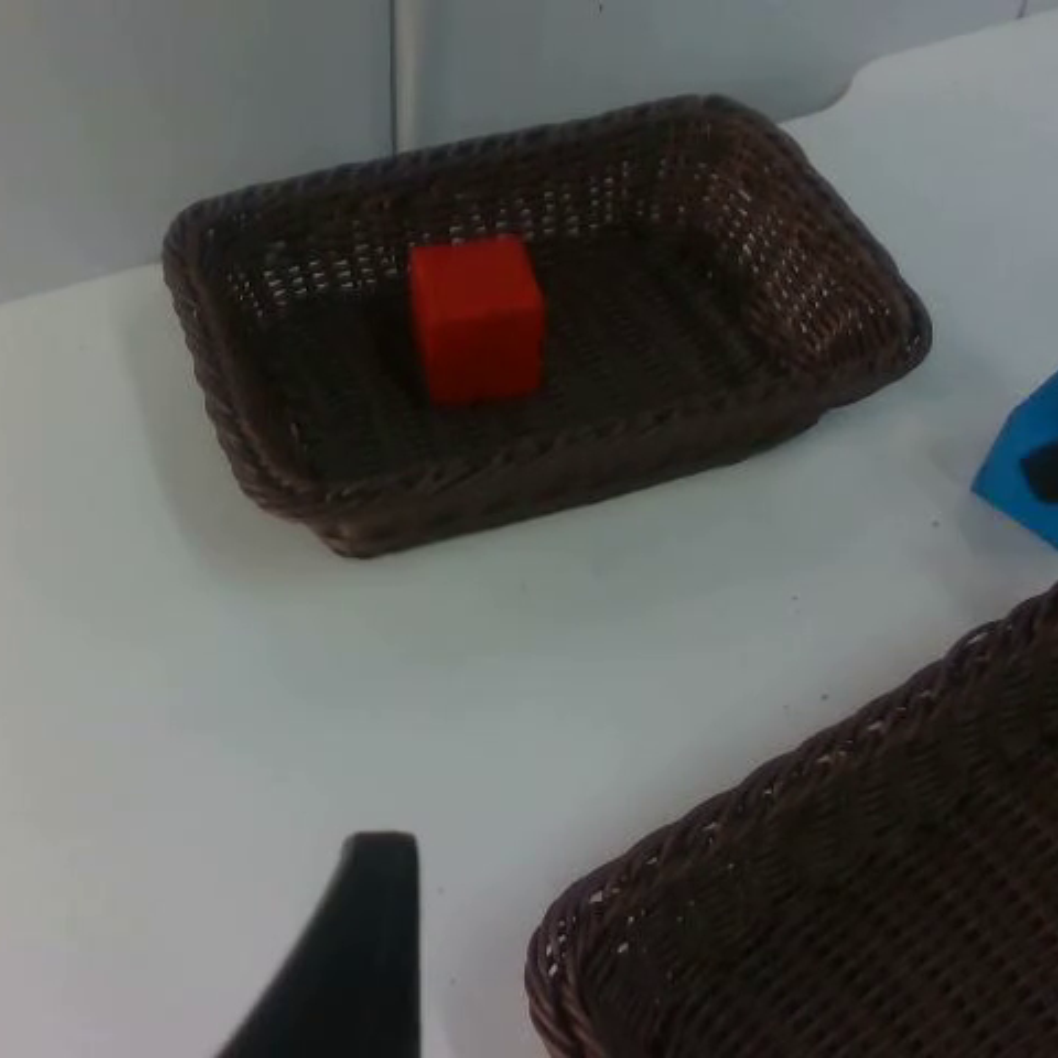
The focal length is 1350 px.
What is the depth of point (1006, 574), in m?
0.565
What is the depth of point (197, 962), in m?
0.468
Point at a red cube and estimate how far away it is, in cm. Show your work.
Position in the image: (479, 307)
Edges: (470, 243), (490, 401)
Size in the image = sqrt((490 - 470)**2 + (401 - 243)**2) = 159 px
Physical size ~ 6.8 cm
Depth = focal length * physical size / size in the image = 1350 * 6.8 / 159 = 57.7 cm
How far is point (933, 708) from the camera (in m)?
0.456
